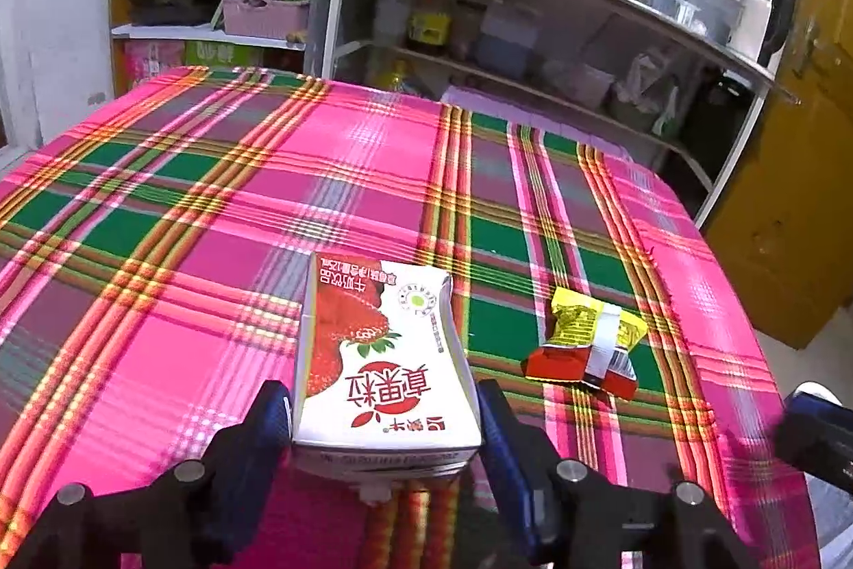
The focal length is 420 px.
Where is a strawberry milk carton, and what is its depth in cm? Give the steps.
Pixel: (388, 369)
Edge pixels: (297, 367), (476, 391)
Apparent span = √((476 - 297)² + (391 - 367)²) = 181 px
Actual span ≈ 4.9 cm
Depth = focal length · actual span / apparent span = 420 · 4.9 / 181 = 11.4 cm
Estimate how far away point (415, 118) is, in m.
0.368
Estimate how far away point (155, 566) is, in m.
0.047
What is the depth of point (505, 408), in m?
0.101
